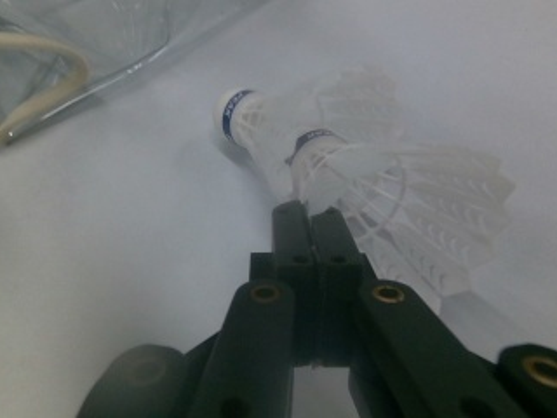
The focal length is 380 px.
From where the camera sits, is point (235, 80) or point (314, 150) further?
point (235, 80)

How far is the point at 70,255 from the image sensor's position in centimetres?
16.4

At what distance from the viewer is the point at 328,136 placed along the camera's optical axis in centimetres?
13.3

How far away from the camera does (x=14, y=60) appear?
0.234 metres

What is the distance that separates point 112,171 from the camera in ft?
0.608

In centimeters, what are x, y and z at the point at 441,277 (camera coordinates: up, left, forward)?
(-2.3, -5.3, 12.5)

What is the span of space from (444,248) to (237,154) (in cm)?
10.0

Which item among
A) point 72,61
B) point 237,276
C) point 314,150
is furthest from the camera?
point 72,61

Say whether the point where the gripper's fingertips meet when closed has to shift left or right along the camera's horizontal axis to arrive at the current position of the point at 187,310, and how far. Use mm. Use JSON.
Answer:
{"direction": "left", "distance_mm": 41}

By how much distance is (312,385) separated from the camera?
0.127 m

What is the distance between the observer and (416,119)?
0.582 ft

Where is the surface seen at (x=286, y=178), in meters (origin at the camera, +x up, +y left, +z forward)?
(0.011, -0.003, 0.136)

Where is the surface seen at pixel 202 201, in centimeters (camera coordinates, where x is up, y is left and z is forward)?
(0.4, 3.4, 17.0)

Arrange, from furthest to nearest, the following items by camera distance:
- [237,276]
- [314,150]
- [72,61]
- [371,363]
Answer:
1. [72,61]
2. [237,276]
3. [314,150]
4. [371,363]

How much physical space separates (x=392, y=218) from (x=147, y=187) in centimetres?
11.2

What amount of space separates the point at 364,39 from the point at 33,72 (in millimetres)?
197

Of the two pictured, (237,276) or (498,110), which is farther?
(498,110)

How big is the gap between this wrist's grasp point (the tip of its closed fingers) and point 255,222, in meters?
0.051

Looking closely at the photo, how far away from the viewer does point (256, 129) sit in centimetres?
15.0

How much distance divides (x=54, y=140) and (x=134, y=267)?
0.098 metres

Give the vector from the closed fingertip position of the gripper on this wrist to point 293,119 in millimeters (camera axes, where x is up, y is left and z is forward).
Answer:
(42, 0, 31)

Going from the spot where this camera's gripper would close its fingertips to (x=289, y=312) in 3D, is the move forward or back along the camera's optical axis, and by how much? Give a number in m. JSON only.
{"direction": "back", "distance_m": 0.045}

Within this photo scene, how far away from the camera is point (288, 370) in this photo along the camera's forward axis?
0.054m

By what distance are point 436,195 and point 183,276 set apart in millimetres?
103

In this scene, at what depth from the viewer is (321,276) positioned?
0.081 m
